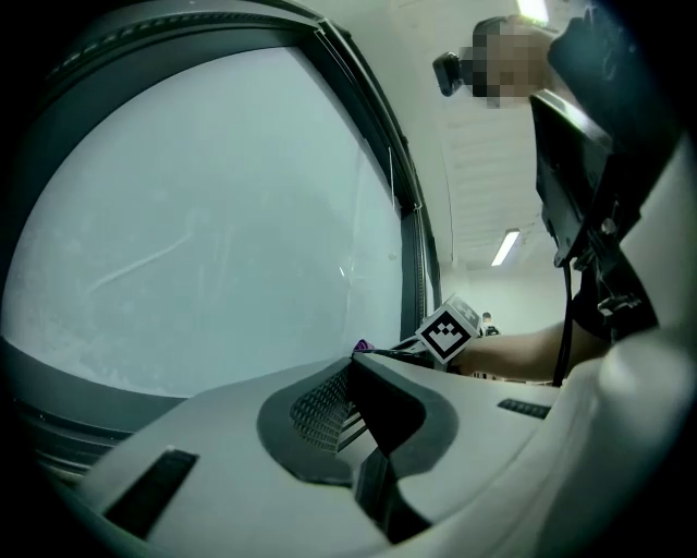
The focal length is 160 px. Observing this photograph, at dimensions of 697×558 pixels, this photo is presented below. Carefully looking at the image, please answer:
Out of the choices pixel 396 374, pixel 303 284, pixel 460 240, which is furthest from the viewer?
pixel 460 240

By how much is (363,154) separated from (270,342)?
567 mm

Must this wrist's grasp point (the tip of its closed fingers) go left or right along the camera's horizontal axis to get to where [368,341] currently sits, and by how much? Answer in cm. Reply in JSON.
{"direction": "right", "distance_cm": 3.5}

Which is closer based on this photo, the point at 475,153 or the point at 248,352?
the point at 248,352

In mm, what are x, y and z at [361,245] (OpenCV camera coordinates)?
(26, -77, 377)

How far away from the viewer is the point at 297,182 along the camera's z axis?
0.22m

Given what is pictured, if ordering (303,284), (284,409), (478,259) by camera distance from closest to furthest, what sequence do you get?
(284,409) → (303,284) → (478,259)

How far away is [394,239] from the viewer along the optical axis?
24.66 inches

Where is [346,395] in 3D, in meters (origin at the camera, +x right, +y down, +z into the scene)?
(-0.002, 0.078, 0.097)

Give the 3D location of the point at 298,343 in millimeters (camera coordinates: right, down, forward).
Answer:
(-65, 83, 197)

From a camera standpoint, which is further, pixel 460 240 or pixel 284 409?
pixel 460 240

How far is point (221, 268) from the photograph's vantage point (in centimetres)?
12.8

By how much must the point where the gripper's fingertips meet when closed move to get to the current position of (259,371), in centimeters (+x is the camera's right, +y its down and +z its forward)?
(-10.2, 4.3, 3.6)

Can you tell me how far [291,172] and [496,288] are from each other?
4028 mm

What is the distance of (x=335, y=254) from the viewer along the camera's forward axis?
0.945 feet

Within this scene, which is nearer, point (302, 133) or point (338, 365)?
point (338, 365)

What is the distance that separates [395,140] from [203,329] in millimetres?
725

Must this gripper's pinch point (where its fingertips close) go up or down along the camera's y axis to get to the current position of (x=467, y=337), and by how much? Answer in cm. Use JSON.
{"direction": "down", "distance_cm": 2.5}

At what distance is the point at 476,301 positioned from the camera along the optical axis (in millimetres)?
2836

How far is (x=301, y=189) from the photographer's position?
22.5cm

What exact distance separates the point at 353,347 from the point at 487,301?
3717 millimetres

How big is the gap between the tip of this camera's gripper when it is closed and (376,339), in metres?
0.32

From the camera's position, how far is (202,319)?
10.8 centimetres

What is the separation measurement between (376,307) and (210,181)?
0.40 meters

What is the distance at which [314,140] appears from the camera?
0.26 m

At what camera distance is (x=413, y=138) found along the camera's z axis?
108.0 cm

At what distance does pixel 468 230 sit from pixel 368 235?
2.69 meters
